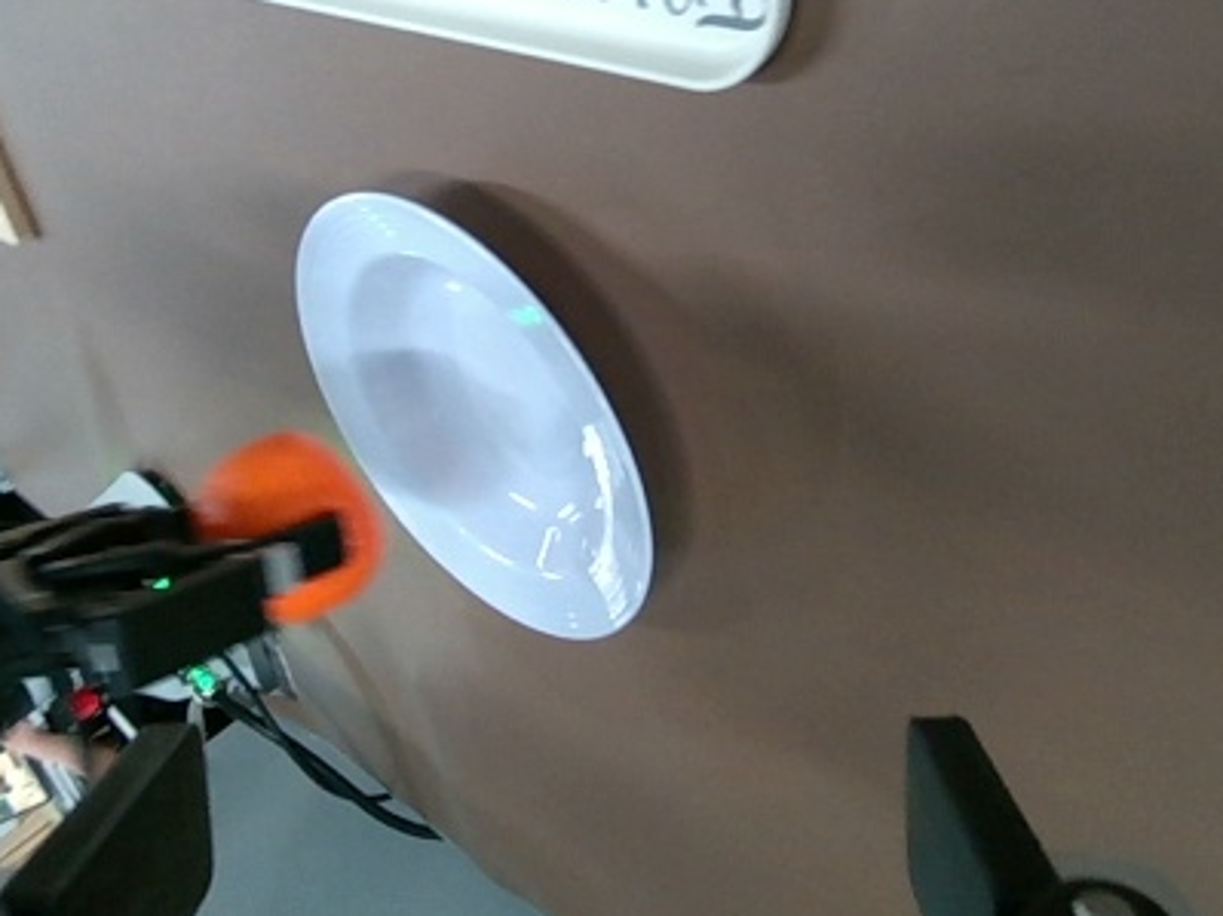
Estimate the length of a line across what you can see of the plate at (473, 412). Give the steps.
True span ≈ 21.7 cm
Edges: (326, 203), (621, 625)
Apparent span = √((621 − 326)² + (625 − 203)²) = 515 px
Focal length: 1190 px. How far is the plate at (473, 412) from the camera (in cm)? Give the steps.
Distance from the camera = focal length × true span ÷ apparent span = 1190 × 21.7 ÷ 515 = 50.1 cm
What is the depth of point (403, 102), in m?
0.489
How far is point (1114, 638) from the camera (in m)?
0.358
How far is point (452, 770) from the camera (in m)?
0.836
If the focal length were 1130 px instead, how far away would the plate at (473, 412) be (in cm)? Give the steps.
Distance from the camera = focal length × true span ÷ apparent span = 1130 × 21.7 ÷ 515 = 47.6 cm
